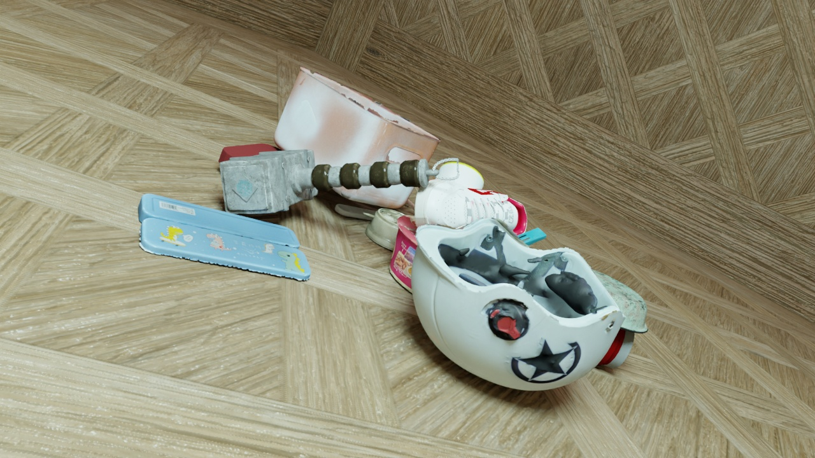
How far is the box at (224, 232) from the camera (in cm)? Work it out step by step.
Edges: (140, 224), (307, 258)
True span across the line of sight: about 21.4 cm
Span in pixels = sqrt((307 - 140)^2 + (258 - 224)^2) = 170 px
Focal length: about 580 px
Distance from the camera = focal length * true span / span in pixels = 580 * 21.4 / 170 = 73.0 cm
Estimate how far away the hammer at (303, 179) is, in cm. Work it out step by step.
Edges: (224, 204), (439, 170)
True span across the line of sight: about 31.5 cm
Span in pixels = sqrt((439 - 224)^2 + (204 - 170)^2) = 218 px
Distance from the camera = focal length * true span / span in pixels = 580 * 31.5 / 218 = 83.8 cm
